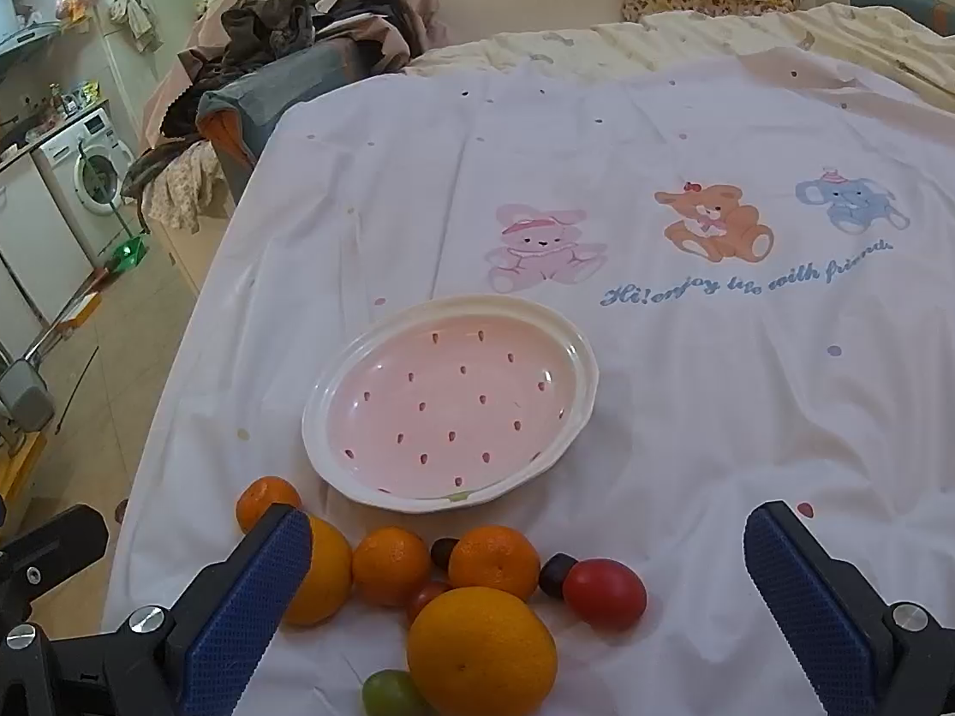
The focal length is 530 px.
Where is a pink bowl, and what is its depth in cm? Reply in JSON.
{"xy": [456, 400], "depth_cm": 36.7}
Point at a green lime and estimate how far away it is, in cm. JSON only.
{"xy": [394, 706], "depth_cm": 18.6}
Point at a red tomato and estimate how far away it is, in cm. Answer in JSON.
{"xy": [608, 597], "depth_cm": 21.4}
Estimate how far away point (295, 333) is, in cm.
42.9
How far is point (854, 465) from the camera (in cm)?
25.9
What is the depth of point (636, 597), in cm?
21.4
